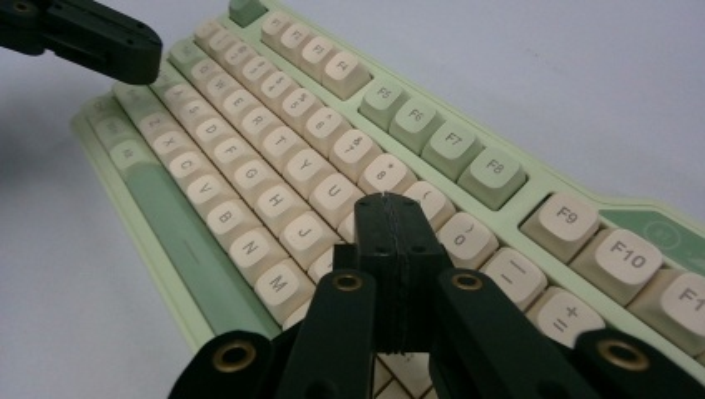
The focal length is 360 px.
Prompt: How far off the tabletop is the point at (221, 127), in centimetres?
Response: Its height is 2.9 cm.

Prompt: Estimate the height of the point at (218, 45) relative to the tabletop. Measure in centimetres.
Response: It's 3.3 cm up.

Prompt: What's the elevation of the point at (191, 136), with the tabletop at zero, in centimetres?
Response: Its height is 2.3 cm.

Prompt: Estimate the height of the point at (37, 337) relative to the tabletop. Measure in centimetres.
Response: Its height is 0.0 cm.

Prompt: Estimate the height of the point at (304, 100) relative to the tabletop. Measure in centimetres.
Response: It's 3.5 cm up.

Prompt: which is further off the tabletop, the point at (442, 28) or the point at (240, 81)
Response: The point at (240, 81) is higher.

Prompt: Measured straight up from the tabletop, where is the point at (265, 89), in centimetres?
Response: Its height is 3.3 cm.

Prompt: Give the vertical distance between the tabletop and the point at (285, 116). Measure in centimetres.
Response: Its height is 3.0 cm.

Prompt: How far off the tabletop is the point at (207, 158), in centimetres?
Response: Its height is 2.3 cm.

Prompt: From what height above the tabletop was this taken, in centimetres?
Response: It's 14.7 cm up.

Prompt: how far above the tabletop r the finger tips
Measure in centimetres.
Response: The tips are 4.7 cm up.

